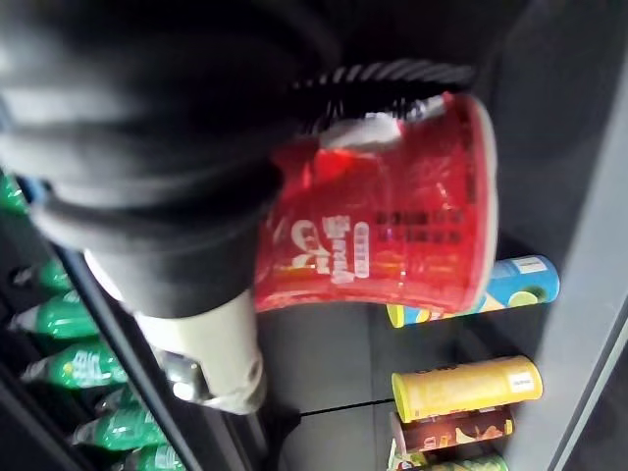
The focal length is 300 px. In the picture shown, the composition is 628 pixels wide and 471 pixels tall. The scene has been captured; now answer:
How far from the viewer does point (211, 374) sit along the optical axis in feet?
0.265

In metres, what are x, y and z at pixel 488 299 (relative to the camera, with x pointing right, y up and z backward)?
(0.208, -0.061, -0.341)

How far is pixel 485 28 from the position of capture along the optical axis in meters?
0.081

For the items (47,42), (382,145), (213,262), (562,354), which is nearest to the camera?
(47,42)

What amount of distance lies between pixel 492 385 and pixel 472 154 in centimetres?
40.9

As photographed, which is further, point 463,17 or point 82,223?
point 463,17

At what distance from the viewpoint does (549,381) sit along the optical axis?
37.6 cm

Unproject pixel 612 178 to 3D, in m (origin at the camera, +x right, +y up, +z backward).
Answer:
(0.277, 0.062, -0.264)

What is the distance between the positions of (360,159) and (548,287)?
1.199 ft

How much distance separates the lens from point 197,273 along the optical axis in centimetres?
6.1

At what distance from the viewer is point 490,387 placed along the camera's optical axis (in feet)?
1.237

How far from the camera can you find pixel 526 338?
0.395 meters

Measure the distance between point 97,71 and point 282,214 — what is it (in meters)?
0.052

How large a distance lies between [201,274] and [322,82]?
0.060m

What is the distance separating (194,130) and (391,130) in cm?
5.7

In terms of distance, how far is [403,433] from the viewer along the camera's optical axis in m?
0.424

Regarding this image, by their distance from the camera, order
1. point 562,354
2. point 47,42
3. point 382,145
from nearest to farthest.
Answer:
1. point 47,42
2. point 382,145
3. point 562,354

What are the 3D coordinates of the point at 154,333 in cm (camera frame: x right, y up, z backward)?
(-3.7, -2.1, -7.2)

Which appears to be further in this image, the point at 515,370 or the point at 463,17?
the point at 515,370

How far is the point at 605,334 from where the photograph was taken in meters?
0.298

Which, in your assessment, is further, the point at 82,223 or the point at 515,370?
the point at 515,370

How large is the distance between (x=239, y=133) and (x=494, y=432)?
56.4cm

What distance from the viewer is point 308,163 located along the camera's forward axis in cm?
8.4
